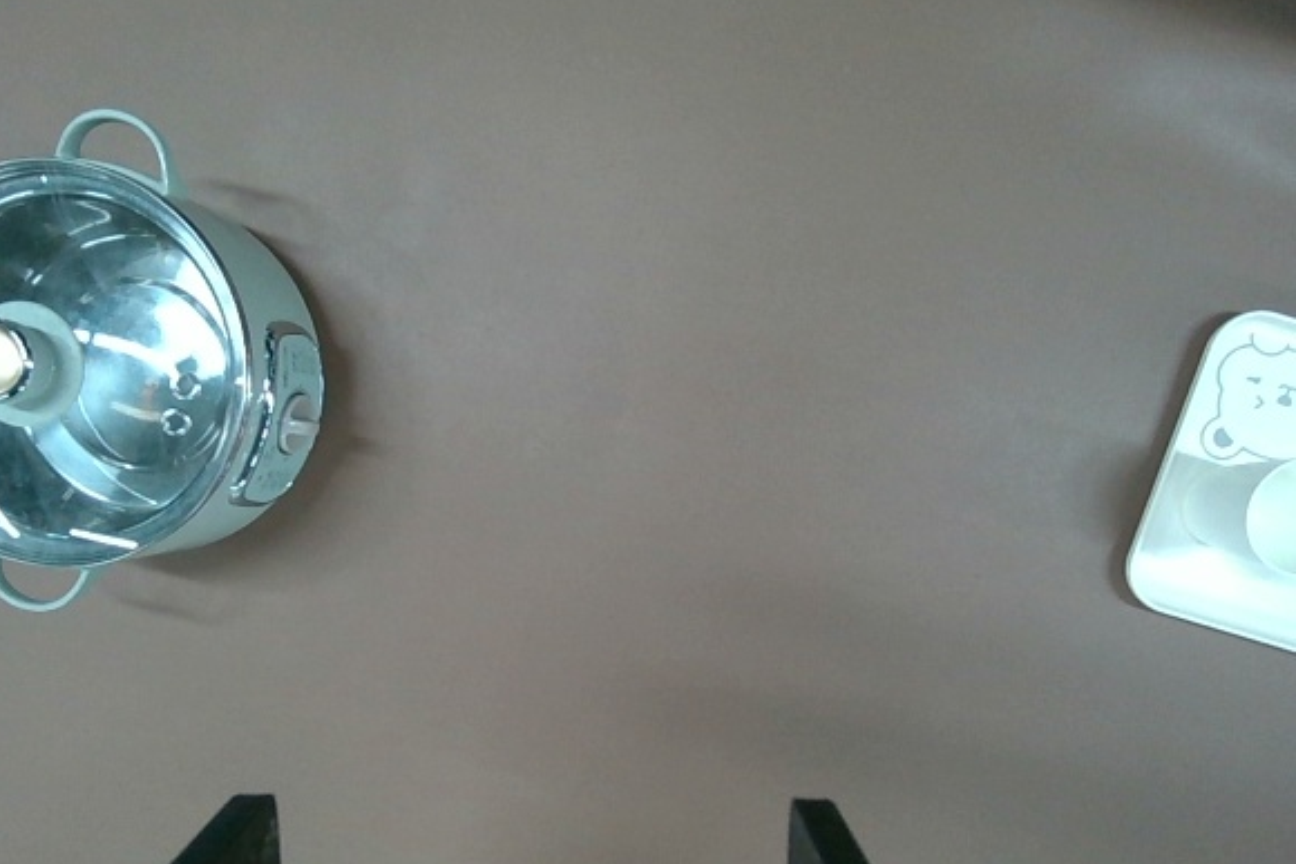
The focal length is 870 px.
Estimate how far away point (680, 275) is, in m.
0.623
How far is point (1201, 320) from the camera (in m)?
0.610
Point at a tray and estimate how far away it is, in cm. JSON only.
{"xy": [1207, 588], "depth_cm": 61.6}
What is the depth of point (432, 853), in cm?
67.5
